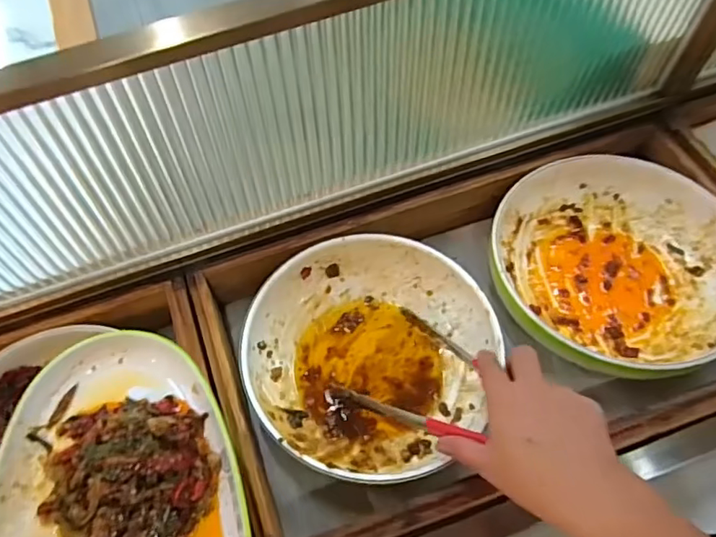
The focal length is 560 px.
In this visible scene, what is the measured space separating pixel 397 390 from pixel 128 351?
0.260 metres

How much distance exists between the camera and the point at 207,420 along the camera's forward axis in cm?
44.3

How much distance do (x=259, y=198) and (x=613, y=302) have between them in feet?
1.892

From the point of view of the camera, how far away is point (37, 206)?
2.802 ft

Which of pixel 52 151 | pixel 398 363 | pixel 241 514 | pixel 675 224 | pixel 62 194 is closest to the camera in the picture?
pixel 241 514

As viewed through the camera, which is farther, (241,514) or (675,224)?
(675,224)

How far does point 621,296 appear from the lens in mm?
629

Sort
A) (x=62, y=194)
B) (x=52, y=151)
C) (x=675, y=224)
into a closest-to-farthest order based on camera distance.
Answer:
(x=675, y=224) → (x=52, y=151) → (x=62, y=194)

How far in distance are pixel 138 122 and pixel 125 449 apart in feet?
1.713

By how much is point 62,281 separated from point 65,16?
920 millimetres

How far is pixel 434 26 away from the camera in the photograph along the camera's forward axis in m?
0.755

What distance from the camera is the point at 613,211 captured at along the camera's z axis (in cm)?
67.3

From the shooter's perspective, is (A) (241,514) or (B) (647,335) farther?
(B) (647,335)

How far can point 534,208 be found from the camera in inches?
26.04

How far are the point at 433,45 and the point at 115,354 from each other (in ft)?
1.904

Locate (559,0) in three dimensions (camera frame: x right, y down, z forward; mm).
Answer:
(261, -351, 759)

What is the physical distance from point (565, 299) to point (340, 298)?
24.0cm

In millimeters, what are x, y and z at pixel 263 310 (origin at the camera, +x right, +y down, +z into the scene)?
(-99, 43, 575)

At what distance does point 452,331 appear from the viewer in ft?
1.913

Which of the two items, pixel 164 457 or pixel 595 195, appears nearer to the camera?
pixel 164 457

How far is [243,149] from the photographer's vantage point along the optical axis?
34.01 inches

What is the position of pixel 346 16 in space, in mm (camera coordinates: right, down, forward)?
(-15, -320, 715)

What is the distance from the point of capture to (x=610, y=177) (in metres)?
0.663
